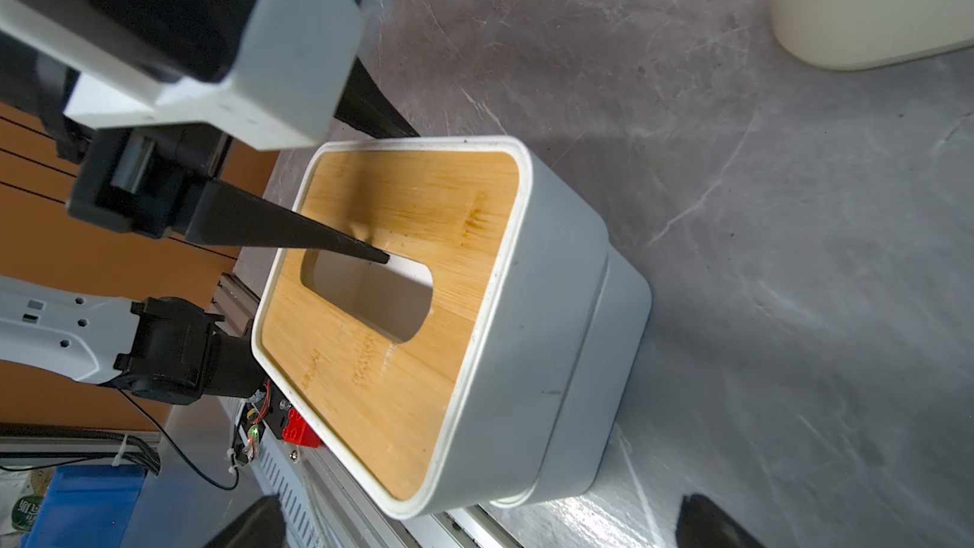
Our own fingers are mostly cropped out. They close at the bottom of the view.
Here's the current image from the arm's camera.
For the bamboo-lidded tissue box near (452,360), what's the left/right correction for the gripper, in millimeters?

11 millimeters to the left.

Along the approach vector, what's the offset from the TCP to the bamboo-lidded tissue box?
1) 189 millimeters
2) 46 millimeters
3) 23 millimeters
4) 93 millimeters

2

